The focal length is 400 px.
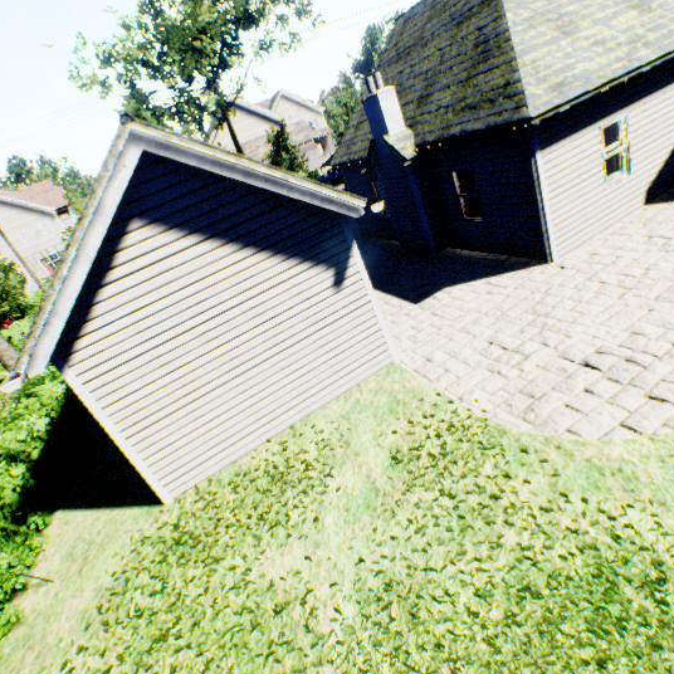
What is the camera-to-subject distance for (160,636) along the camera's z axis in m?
5.28

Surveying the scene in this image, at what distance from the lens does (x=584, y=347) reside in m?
6.80

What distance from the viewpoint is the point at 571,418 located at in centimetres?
570

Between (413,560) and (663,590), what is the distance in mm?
2411

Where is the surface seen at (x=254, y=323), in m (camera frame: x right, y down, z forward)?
(-1.46, -0.25, 7.22)

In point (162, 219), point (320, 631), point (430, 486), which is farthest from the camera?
point (162, 219)

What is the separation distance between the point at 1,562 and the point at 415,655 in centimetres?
654

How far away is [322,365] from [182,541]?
3.69m

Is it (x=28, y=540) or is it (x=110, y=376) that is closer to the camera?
(x=110, y=376)

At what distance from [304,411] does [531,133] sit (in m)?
7.67

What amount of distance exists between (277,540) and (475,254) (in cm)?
959

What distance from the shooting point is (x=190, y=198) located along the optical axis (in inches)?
245

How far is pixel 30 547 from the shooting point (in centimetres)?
743

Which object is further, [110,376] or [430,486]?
[110,376]

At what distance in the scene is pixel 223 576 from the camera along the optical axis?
18.7 ft

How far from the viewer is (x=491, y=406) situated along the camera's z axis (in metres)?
6.48

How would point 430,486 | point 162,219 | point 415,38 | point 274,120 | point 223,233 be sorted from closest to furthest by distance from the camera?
1. point 430,486
2. point 162,219
3. point 223,233
4. point 415,38
5. point 274,120

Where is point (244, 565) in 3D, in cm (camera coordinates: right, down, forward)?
(-127, 314, 576)

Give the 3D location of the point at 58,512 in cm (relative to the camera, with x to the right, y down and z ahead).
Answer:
(-568, 356, 857)

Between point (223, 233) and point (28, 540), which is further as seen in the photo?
point (28, 540)

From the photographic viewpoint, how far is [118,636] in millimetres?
5526

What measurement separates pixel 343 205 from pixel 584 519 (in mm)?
5471

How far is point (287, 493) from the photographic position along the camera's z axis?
6.61 m
